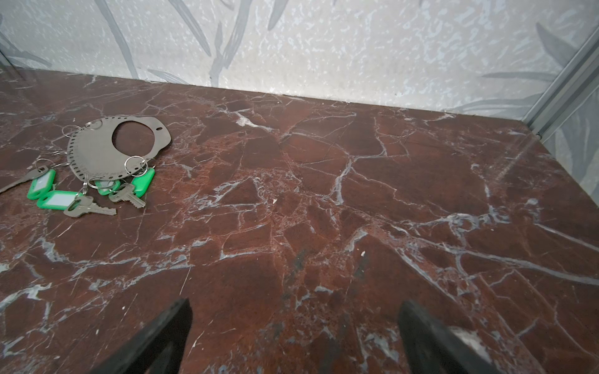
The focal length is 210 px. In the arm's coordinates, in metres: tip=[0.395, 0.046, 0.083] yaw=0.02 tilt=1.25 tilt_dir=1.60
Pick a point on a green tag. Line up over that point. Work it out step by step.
Green tag: pixel (42, 182)
Where the gripper would land: (291, 346)
Offset right in the picture ≈ -0.296 m
Offset up in the picture ≈ 0.153 m
Picture right, in the arm's axes = (cos(yaw), sin(yaw)) = (cos(0.02), sin(0.02)) = (1.000, 0.020)
Picture up, in the arm's axes = (-sin(yaw), cos(yaw)) = (-0.020, 1.000)
Move = offset right × picture right + offset up × picture up = -0.296 × (1.000, 0.020) + 0.153 × (-0.020, 1.000) = (-0.299, 0.147) m
Goal = tip + move = (0.395, 0.046) + (-0.299, 0.147) = (0.096, 0.193) m
Distance to move = √((-0.299)² + 0.147²) = 0.333 m
Already lined up (within 0.02 m)? 0.333 ≥ 0.02, so no
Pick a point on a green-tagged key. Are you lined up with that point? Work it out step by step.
Green-tagged key: pixel (57, 200)
Where the gripper would land: (291, 346)
Offset right in the picture ≈ -0.259 m
Offset up in the picture ≈ 0.126 m
Picture right, in the arm's axes = (cos(yaw), sin(yaw)) = (cos(0.02), sin(0.02)) = (1.000, 0.020)
Picture up, in the arm's axes = (-sin(yaw), cos(yaw)) = (-0.020, 1.000)
Move = offset right × picture right + offset up × picture up = -0.259 × (1.000, 0.020) + 0.126 × (-0.020, 1.000) = (-0.262, 0.121) m
Goal = tip + move = (0.395, 0.046) + (-0.262, 0.121) = (0.133, 0.167) m
Distance to move = √((-0.262)² + 0.121²) = 0.289 m
Lined up (within 0.02 m)? 0.289 ≥ 0.02, so no
